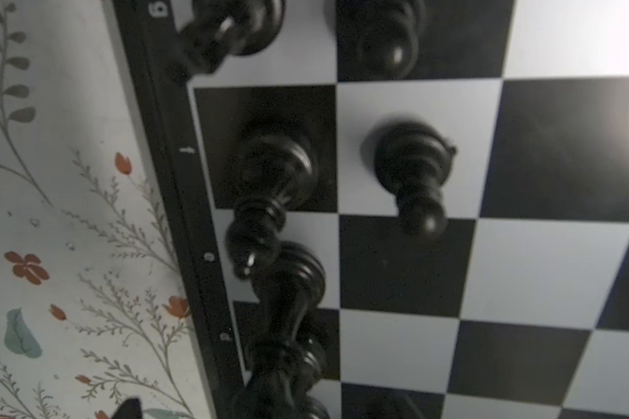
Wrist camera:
The range from the camera to the glossy black plastic pawn at (412, 151) is 3.5 inches.
The estimated width of the glossy black plastic pawn at (412, 151) is 0.5 inches.
